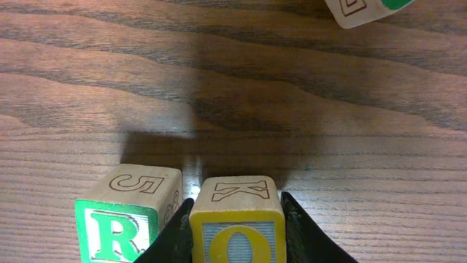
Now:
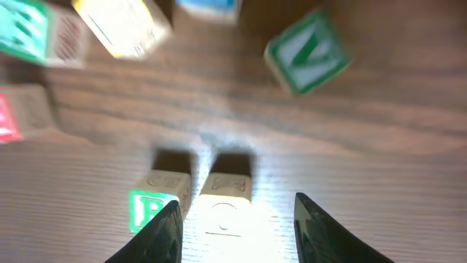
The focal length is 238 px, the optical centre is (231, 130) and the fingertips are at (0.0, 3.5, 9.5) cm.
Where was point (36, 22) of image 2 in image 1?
out of view
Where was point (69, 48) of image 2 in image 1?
out of view
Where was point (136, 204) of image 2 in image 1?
[87, 224]
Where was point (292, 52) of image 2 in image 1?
out of view
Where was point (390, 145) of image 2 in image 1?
out of view
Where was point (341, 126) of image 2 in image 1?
[427, 84]
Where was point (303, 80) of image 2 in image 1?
out of view
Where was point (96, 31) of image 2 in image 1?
out of view
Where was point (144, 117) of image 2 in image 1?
[105, 80]
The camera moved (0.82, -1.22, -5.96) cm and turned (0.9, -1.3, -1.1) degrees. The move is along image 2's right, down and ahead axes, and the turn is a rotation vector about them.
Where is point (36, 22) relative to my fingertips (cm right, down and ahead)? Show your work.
In image 1: out of view, so can't triangulate
Depth by eye ≈ 12.1 cm
Right of the camera = (x - centre x) * depth / focal length = (36 - 231) * 12.1 / 238 = -9.9 cm
Down from the camera = (y - centre y) * depth / focal length = (22 - 130) * 12.1 / 238 = -5.5 cm
Offset = (right, down, depth) - fingertips = (-9.9, -5.5, 12.1) - (0.0, 3.5, 9.5) = (-9.9, -9.0, 2.6) cm
Is that point where the fingertips would close? no
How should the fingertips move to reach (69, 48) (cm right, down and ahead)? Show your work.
In image 1: out of view, so can't triangulate
Depth by eye ≈ 14.1 cm
Right of the camera = (x - centre x) * depth / focal length = (69 - 231) * 14.1 / 238 = -9.6 cm
Down from the camera = (y - centre y) * depth / focal length = (48 - 130) * 14.1 / 238 = -4.9 cm
Offset = (right, down, depth) - fingertips = (-9.6, -4.9, 14.1) - (0.0, 3.5, 9.5) = (-9.6, -8.4, 4.6) cm
Is that point where the fingertips would close? no
